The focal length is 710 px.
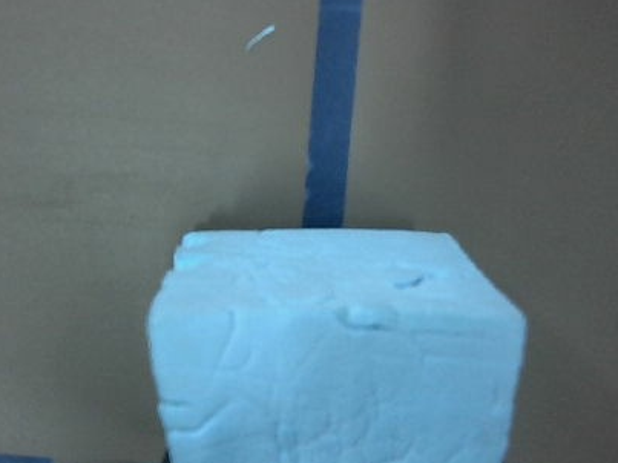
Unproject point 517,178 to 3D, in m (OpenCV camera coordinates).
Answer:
(0.050, -0.013, 0.174)

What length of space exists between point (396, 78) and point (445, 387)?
0.078 m

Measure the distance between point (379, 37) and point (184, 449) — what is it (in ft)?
0.330

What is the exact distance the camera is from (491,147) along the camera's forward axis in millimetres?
172

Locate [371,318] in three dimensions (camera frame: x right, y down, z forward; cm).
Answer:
(1.0, 1.4, 11.5)

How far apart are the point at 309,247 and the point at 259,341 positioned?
40mm

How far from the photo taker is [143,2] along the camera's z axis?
0.160 m

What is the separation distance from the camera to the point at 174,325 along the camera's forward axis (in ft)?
0.375

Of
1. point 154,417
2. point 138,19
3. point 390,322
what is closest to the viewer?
point 390,322

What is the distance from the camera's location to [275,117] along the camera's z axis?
16.8 centimetres

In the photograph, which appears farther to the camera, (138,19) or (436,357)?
(138,19)

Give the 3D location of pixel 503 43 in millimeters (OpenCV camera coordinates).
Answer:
(45, -44, 167)

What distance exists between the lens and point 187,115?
0.167 m

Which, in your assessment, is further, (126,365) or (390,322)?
(126,365)

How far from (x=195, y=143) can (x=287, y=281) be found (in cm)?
5.6

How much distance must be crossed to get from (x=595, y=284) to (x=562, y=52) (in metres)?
0.058

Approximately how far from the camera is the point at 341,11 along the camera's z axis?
0.163 meters

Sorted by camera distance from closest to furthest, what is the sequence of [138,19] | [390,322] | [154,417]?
[390,322], [138,19], [154,417]

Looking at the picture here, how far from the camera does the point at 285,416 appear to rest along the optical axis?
0.118m

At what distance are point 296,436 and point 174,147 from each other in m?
0.079

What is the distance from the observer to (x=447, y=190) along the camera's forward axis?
17.4 cm

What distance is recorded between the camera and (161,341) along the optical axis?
4.51 inches

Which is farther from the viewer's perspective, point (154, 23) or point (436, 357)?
point (154, 23)
